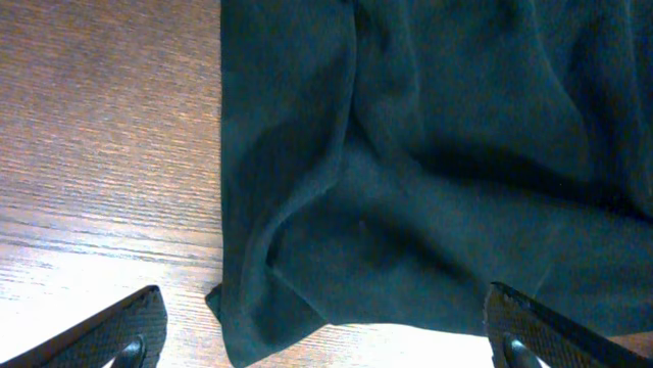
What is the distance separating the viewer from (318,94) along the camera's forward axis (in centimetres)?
17.0

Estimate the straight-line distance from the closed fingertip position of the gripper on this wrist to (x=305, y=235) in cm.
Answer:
8.3

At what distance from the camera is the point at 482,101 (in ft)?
0.576

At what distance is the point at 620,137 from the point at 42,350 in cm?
24.7

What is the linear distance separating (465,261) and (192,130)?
0.161 meters

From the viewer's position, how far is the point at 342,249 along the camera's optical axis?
17.9 centimetres

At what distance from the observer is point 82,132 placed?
16.7cm

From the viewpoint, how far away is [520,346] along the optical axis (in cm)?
8.0

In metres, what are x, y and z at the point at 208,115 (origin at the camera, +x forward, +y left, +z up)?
(0.169, 0.061, 0.036)

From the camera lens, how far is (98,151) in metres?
0.168

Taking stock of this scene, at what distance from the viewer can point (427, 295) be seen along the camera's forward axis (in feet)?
0.597

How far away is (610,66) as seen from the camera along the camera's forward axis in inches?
6.73

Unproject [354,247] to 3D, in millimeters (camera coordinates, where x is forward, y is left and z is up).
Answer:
(179, -14, -34)

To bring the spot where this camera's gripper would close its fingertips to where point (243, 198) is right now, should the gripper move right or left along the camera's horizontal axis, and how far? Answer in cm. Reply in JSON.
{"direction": "left", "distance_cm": 4.3}

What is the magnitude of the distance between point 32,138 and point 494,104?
0.786 ft

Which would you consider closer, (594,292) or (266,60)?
(266,60)

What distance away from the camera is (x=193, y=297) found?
0.599 ft

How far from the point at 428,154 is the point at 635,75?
0.377 ft

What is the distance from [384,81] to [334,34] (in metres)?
0.034

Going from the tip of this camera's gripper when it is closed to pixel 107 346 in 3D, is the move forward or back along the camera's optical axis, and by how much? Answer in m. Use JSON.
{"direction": "back", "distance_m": 0.025}

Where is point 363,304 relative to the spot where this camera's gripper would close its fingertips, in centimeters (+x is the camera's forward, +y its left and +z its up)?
(8.6, -2.1, -3.2)

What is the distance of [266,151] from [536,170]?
5.80 inches

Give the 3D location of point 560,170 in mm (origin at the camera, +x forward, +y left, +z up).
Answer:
(182, -129, 8)
